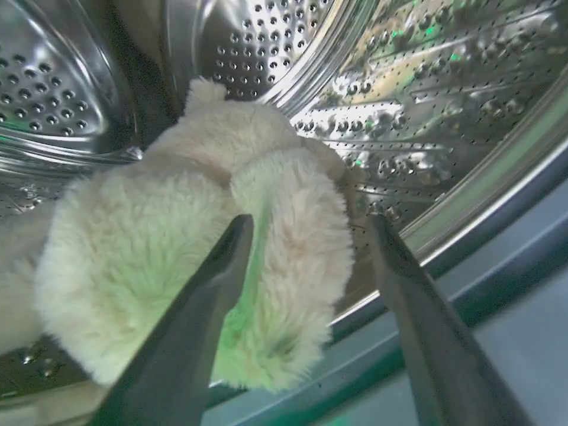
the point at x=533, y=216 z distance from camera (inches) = 4
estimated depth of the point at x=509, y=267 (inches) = 5
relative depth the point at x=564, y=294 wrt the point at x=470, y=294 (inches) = -1
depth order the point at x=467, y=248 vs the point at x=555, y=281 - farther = point at x=467, y=248
